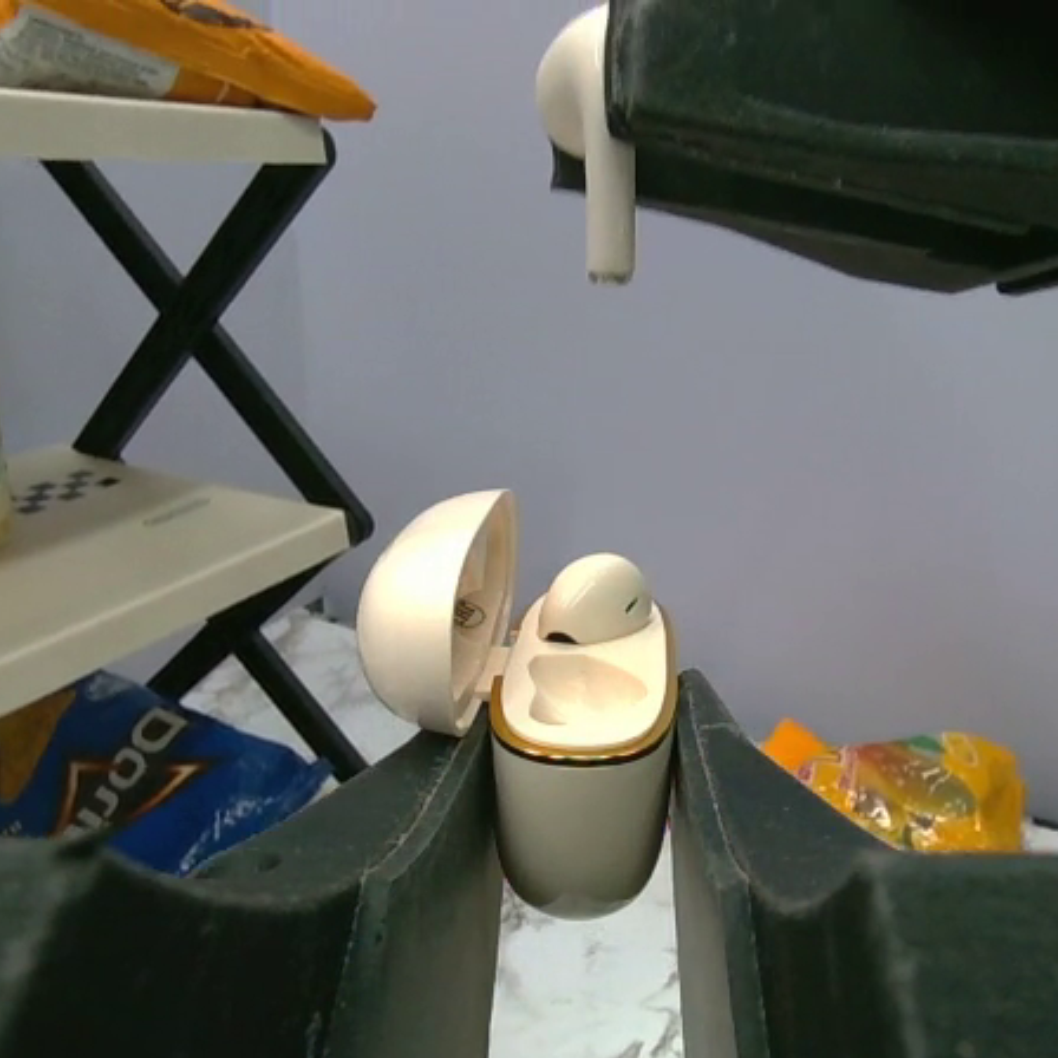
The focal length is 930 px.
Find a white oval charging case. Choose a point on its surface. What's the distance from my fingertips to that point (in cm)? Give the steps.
Where the fingertips would meet: at (590, 694), depth ≈ 14.9 cm
White oval charging case: at (584, 714), depth ≈ 11.2 cm
Ahead = object depth - fingertip depth = 11.2 - 14.9 = -3.7 cm
Right of the fingertips ≈ 0.1 cm
Down from the fingertips ≈ -0.2 cm
Distance = sqrt(ahead^2 + right^2 + down^2) = sqrt((-3.7)^2 + 0.1^2 + (-0.2)^2) = 3.7 cm
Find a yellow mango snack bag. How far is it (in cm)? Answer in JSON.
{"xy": [133, 48], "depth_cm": 36.0}
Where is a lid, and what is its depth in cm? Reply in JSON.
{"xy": [438, 596], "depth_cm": 10.6}
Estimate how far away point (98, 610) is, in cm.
40.2
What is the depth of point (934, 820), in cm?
56.6
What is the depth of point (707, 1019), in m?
0.080
